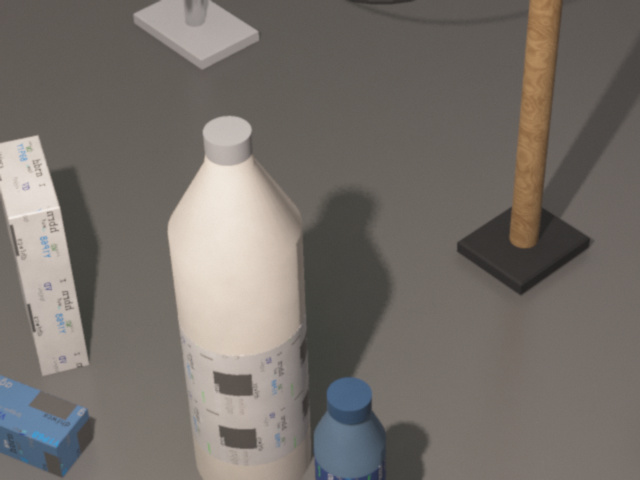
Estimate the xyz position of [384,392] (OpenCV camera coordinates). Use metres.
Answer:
(0.051, 0.120, 1.171)

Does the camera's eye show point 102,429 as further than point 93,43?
No

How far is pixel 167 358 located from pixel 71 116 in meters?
0.346

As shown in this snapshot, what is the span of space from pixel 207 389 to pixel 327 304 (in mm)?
241

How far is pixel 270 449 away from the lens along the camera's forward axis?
106.1 cm

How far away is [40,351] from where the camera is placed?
3.847ft

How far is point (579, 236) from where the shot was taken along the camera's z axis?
127.9cm

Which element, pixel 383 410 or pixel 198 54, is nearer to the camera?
pixel 383 410

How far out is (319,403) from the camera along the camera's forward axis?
3.818 ft

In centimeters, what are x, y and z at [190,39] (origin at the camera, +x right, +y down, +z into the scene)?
(-13.2, -20.5, 151.3)

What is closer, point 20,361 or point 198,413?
point 198,413

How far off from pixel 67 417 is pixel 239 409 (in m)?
0.158

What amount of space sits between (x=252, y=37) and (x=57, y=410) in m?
0.543

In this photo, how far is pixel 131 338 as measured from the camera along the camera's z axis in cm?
122.1

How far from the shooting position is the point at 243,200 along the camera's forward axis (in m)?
0.929

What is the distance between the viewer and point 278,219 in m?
0.946

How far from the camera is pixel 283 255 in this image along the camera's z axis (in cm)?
94.9

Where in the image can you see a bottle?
(350, 435)
